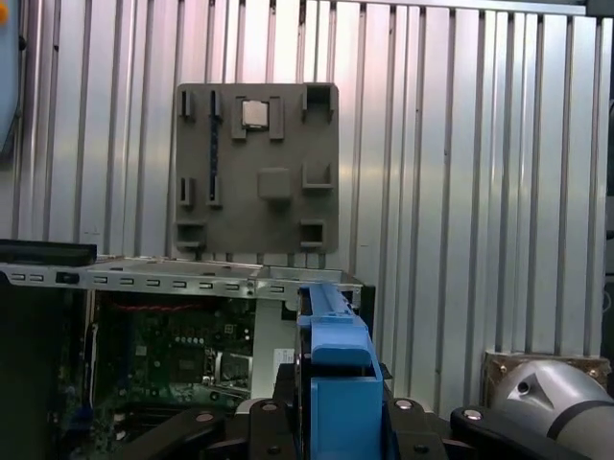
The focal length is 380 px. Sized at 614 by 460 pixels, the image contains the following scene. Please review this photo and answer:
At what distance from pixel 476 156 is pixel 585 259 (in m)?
0.20

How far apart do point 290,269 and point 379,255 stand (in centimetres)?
11.8

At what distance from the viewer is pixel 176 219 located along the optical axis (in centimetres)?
47.4

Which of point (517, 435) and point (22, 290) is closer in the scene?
point (517, 435)

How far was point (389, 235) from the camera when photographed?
499 millimetres

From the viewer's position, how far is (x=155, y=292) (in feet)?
1.04

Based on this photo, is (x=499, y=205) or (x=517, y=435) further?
(x=499, y=205)

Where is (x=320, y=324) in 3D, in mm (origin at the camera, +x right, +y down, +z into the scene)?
(6, 32, 135)

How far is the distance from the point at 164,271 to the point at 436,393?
0.38 meters

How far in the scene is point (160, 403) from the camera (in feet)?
1.54

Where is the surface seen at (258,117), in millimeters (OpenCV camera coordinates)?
(-58, -148, 481)

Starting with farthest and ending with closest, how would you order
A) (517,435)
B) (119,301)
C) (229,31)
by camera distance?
(229,31), (119,301), (517,435)

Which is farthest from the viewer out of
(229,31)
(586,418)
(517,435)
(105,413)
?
(229,31)

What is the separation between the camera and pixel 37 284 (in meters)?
0.32

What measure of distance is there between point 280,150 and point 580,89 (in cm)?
41.4

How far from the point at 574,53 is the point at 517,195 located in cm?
20.9

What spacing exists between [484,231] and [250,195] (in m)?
0.31

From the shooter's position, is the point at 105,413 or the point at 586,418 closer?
the point at 586,418

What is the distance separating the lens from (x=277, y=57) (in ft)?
1.64

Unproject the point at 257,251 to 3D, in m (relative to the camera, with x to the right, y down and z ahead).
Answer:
(-0.060, 0.022, 0.490)

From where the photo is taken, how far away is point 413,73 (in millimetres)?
504

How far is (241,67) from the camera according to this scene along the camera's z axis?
0.50m

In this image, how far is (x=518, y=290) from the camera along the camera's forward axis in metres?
0.50
